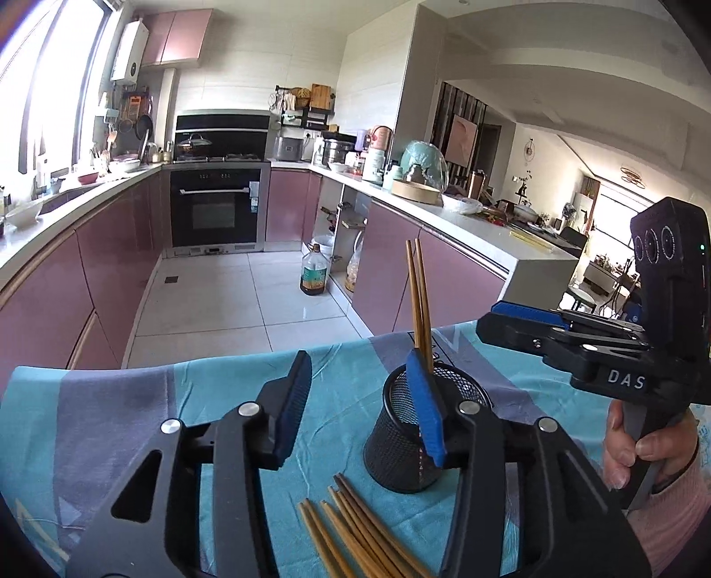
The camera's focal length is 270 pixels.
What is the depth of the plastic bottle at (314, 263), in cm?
181.6
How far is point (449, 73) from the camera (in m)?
2.393
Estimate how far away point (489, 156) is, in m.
3.536
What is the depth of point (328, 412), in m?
0.277
